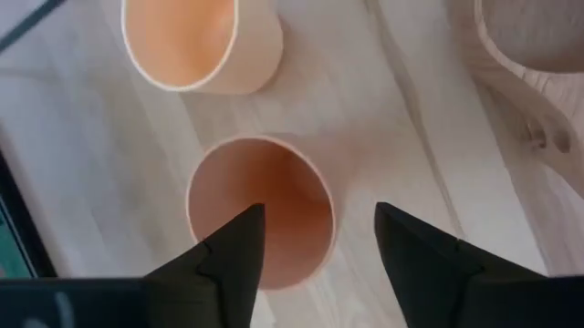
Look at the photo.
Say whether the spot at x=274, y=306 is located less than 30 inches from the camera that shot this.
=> Yes.
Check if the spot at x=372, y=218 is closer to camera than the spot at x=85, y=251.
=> Yes.
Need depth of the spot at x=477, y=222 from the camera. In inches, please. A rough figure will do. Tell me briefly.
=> Approximately 9 inches.
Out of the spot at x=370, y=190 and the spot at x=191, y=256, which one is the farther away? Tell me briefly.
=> The spot at x=370, y=190 is more distant.
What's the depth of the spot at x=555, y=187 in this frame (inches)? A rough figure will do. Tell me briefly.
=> Depth: 8 inches.
